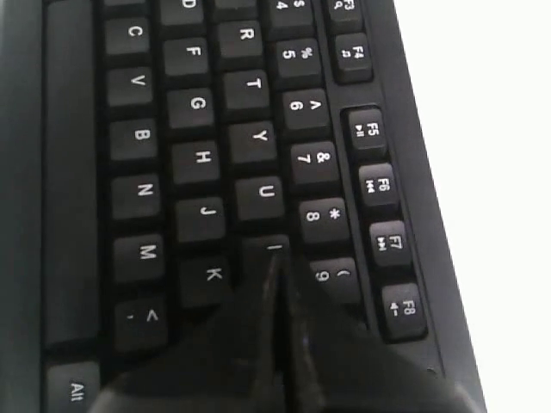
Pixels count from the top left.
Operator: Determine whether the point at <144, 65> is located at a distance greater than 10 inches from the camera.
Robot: no
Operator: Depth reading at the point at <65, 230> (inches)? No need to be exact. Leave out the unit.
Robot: 5
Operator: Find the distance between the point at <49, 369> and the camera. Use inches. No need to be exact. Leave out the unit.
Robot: 5
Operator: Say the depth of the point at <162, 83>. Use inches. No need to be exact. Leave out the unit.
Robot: 6
